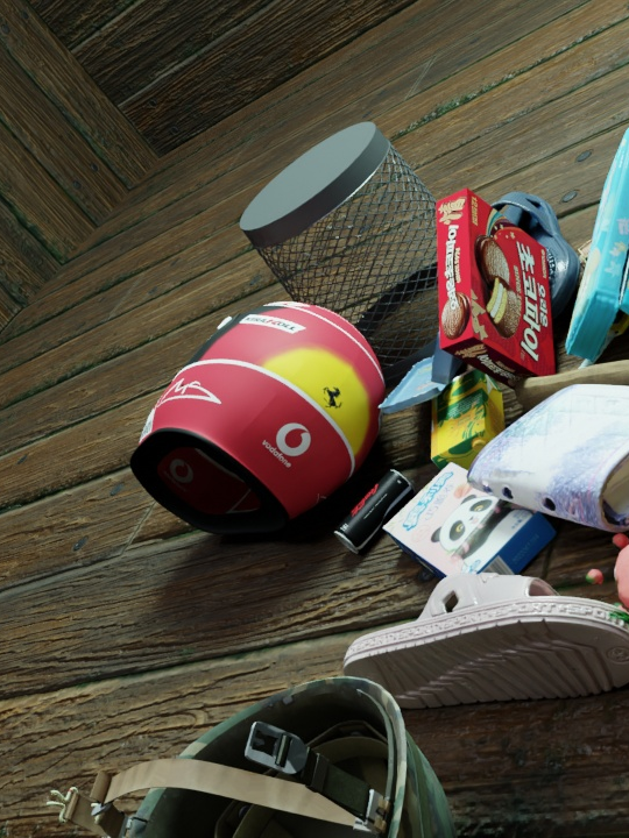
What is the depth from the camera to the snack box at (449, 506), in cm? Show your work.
Opposite edges: (419, 490), (521, 572)
Physical size across the view ≈ 10.9 cm
Size in the image = √((521 - 419)² + (572 - 490)²) = 131 px
Focal length ≈ 1070 px
Depth = focal length × physical size / size in the image = 1070 × 10.9 / 131 = 89.0 cm
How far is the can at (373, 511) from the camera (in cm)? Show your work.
Opposite edges: (405, 476), (345, 547)
Physical size across the view ≈ 8.7 cm
Size in the image = √((405 - 345)² + (547 - 476)²) = 93 px
Depth = focal length × physical size / size in the image = 1070 × 8.7 / 93 = 100.1 cm
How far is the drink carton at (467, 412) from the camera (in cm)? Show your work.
Opposite edges: (467, 371), (467, 467)
Physical size across the view ≈ 9.2 cm
Size in the image = 467 - 371 = 96 px
Depth = focal length × physical size / size in the image = 1070 × 9.2 / 96 = 102.5 cm
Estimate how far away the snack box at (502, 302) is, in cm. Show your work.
Opposite edges: (458, 191), (517, 390)
Physical size across the view ≈ 19.4 cm
Size in the image = √((517 - 458)² + (390 - 191)²) = 208 px
Depth = focal length × physical size / size in the image = 1070 × 19.4 / 208 = 99.8 cm
